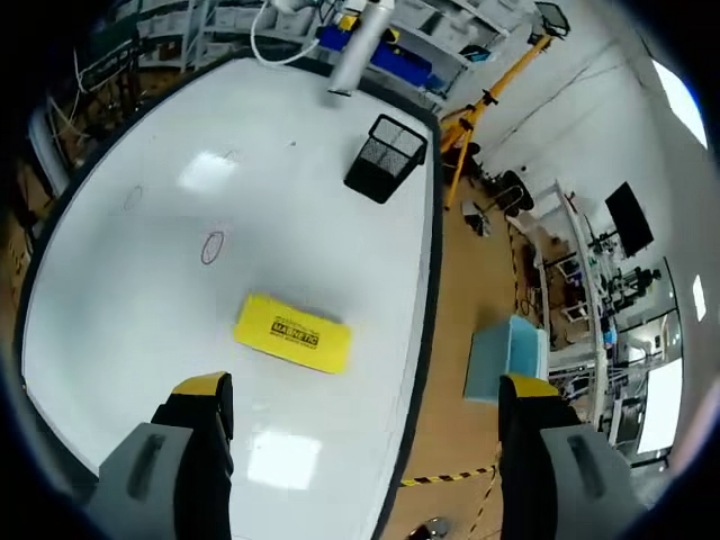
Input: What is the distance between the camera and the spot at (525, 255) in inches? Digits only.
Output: 84.4
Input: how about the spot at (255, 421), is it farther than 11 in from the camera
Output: no
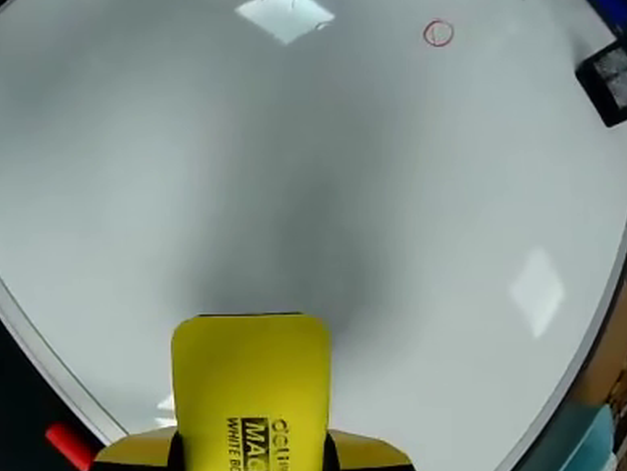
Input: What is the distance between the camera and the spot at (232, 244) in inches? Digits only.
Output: 6.6
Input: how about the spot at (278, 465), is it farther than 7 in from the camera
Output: no
